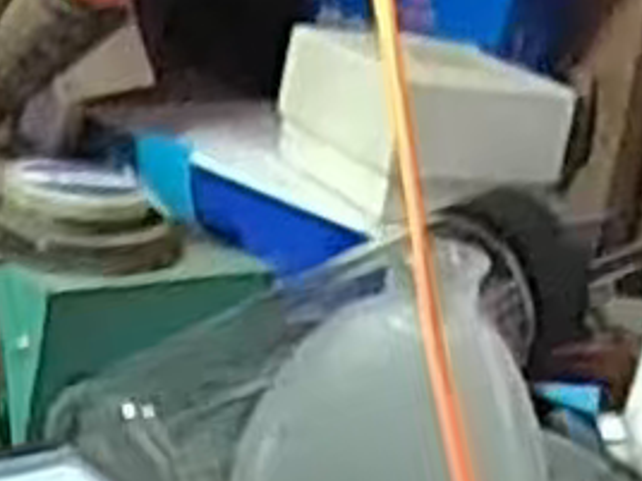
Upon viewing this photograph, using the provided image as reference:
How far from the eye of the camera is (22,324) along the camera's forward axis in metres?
0.626

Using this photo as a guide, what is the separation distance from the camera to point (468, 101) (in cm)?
78.3

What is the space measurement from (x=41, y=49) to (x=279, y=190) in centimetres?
18.5

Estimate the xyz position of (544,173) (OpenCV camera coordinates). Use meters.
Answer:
(0.095, -0.029, 0.779)

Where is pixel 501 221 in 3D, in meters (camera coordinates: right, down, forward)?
(0.065, -0.007, 0.659)

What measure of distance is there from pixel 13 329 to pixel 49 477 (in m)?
0.095

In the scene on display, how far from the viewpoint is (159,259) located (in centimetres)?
65.8

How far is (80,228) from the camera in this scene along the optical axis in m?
0.631

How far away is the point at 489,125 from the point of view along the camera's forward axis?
30.80 inches

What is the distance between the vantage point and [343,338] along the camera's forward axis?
0.543 metres

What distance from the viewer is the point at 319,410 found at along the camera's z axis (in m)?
0.543

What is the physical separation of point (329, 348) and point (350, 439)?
28 millimetres

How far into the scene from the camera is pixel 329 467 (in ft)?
1.778

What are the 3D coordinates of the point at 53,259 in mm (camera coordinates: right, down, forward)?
(-95, 7, 622)

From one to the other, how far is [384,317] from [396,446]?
1.52 inches

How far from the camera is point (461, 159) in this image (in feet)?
2.590
